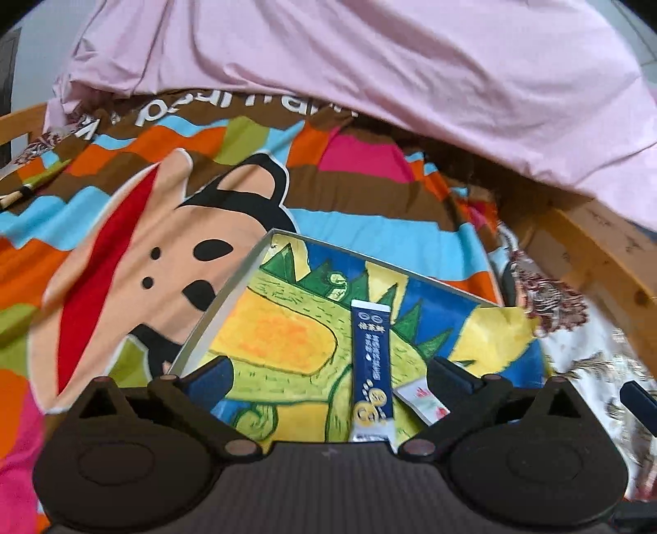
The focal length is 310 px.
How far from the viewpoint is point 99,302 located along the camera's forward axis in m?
0.242

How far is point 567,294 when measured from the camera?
1.231 ft

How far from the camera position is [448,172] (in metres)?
0.536

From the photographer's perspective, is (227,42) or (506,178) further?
(506,178)

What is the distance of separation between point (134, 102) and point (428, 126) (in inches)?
23.62

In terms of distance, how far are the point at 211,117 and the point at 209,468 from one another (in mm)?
479

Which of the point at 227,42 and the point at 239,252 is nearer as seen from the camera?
the point at 239,252

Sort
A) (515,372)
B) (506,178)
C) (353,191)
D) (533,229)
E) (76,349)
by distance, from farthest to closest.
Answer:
(506,178)
(533,229)
(353,191)
(515,372)
(76,349)

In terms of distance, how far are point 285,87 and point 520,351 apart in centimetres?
53.0

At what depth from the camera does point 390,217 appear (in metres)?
0.412

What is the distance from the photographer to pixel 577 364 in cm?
29.3

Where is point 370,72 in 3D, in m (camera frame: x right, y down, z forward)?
(0.068, -0.362, 0.423)

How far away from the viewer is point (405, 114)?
44.5 centimetres

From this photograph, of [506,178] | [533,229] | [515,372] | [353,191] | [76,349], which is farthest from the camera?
[506,178]

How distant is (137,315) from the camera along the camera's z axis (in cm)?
25.5

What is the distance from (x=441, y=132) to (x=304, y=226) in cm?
30.0

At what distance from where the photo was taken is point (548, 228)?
518mm

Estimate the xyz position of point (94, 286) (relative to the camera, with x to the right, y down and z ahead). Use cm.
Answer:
(-24.1, 0.0, 24.2)

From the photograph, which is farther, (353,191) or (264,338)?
(353,191)

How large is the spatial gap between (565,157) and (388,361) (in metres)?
0.514

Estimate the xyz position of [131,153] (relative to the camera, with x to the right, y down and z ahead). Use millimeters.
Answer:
(-262, -174, 310)

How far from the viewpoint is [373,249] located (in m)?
0.393

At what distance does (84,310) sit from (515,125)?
26.76 inches
